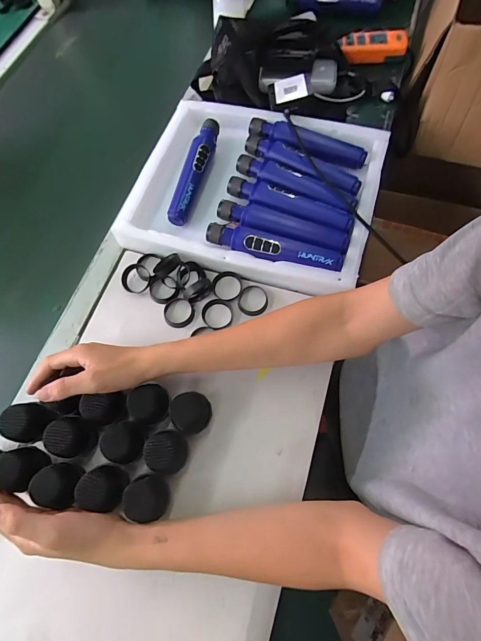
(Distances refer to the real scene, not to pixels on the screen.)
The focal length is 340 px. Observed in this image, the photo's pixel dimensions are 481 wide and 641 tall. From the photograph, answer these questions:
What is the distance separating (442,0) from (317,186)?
51.4 centimetres

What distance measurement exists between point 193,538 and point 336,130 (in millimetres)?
594

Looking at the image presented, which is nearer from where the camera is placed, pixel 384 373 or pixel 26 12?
pixel 384 373

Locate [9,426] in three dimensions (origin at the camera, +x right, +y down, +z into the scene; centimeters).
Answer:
(-26.5, 12.2, 39.0)

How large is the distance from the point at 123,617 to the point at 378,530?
0.916 feet

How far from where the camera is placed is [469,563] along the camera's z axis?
23.3 centimetres

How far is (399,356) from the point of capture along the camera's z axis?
1.594 feet

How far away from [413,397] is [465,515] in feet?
0.557

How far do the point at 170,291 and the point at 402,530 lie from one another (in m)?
0.387

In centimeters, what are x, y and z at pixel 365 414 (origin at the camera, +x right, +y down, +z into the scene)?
(18.8, 14.1, 51.0)

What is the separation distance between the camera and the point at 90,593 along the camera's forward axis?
363mm

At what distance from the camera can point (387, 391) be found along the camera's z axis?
49.6 cm

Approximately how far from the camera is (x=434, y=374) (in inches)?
15.85

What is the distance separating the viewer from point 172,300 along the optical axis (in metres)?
0.487

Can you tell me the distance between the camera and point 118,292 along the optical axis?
49.4cm

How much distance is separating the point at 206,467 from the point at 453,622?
25.8cm

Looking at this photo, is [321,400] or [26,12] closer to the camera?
[321,400]

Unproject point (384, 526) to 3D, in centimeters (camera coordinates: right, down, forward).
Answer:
(13.3, 18.9, 31.2)

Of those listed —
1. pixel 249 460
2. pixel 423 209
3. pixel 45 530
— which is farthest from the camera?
pixel 423 209

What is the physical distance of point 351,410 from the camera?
517 mm

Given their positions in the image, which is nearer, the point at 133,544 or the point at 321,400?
the point at 133,544

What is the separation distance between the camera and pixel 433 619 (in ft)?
0.770

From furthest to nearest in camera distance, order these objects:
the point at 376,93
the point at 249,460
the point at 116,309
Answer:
the point at 376,93
the point at 116,309
the point at 249,460
